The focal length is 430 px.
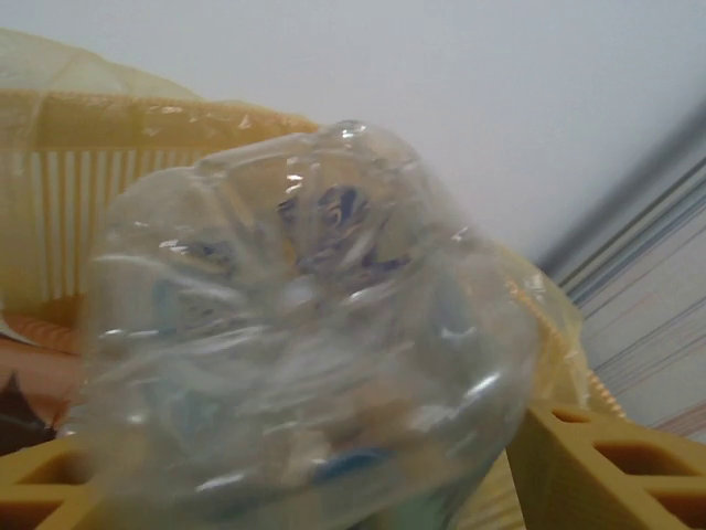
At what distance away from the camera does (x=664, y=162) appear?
62.6cm

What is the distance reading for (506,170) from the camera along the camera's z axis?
0.577 meters

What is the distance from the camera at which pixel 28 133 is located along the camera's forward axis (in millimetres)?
142

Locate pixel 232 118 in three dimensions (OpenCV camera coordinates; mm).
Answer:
(-50, -62, 185)

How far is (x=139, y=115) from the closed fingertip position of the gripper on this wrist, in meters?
0.139

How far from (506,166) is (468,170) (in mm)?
59

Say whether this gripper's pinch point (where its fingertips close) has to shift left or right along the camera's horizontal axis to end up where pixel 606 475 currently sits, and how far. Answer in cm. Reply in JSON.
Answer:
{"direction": "right", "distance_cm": 3.5}

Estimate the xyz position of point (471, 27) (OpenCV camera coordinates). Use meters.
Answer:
(0.117, -0.224, 0.407)

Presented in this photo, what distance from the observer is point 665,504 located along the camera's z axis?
56 mm

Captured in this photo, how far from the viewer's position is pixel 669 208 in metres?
0.607

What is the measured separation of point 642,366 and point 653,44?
0.441 metres

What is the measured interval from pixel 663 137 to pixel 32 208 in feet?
2.471

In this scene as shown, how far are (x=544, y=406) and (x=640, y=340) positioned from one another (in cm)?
69.5

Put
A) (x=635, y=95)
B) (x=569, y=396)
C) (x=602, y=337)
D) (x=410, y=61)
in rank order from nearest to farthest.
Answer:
(x=569, y=396)
(x=410, y=61)
(x=635, y=95)
(x=602, y=337)

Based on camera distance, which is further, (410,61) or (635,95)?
(635,95)

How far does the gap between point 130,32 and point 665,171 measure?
69.9cm

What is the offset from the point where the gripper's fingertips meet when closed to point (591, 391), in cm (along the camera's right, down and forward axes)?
(9.0, 1.4, 6.5)

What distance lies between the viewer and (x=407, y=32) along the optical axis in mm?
394

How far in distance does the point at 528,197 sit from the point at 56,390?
62.9 cm

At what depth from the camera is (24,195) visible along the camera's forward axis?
154 millimetres

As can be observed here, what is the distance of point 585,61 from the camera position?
1.555 feet

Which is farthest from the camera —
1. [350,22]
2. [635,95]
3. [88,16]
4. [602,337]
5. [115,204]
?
[602,337]

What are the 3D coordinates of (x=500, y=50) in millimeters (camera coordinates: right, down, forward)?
(155, -216, 435)

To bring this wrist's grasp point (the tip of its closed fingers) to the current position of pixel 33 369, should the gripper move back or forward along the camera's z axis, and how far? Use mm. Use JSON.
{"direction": "forward", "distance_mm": 50}

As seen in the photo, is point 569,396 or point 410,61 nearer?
point 569,396

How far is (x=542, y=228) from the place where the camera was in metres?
0.709

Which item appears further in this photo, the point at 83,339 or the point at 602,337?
the point at 602,337
